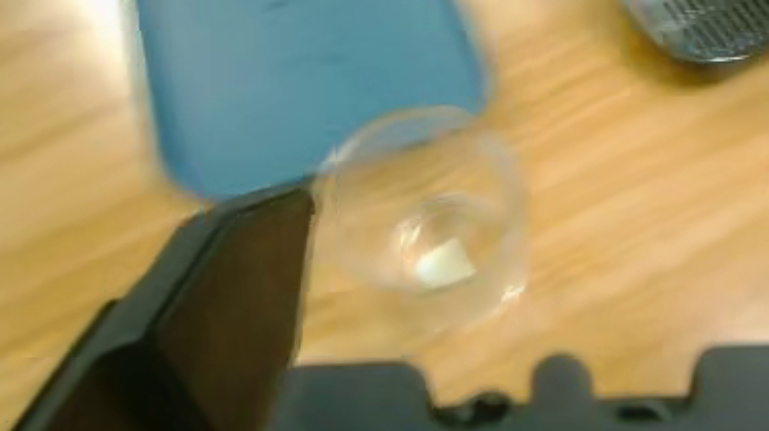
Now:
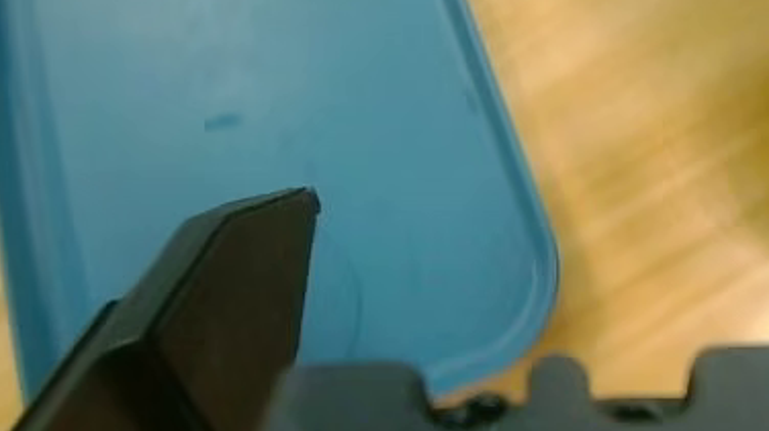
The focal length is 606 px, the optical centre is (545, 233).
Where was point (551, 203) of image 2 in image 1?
[479, 62]
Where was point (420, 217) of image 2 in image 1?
[397, 68]
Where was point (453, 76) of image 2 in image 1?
out of view
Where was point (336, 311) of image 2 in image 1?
[342, 118]
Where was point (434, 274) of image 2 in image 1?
[405, 99]
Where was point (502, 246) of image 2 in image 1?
[448, 84]
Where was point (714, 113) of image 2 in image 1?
[580, 16]
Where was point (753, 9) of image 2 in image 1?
out of view
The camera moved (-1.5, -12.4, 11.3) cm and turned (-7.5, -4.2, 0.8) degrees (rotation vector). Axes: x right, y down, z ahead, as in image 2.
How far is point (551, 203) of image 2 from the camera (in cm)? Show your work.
Match in image 1: (479, 62)
Lens distortion: small
Corrected for the turn = (479, 62) rotated by (7.5, 4.2, -0.8) degrees = (519, -26)
Shift in y = -26 - 203 = -229 px
Pixels from centre = -26 - 233 = -259 px
Depth = (focal length × move down - pixels from centre × move ahead) / shift = (606 × (-12.4) - (-259) × 11.3) / (-229) = (-7514.4 - (-2926.7)) / (-229) = -4587.7 / (-229) = 20.0 cm
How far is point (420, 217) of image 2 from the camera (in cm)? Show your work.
Match in image 1: (397, 68)
Lens distortion: small
Corrected for the turn = (397, 68) rotated by (7.5, 4.2, -0.8) degrees = (435, -16)
Shift in y = -16 - 217 = -233 px
Pixels from centre = -16 - 233 = -249 px
Depth = (focal length × move down - pixels from centre × move ahead) / shift = (606 × (-12.4) - (-249) × 11.3) / (-233) = (-7514.4 - (-2813.7)) / (-233) = -4700.7 / (-233) = 20.2 cm
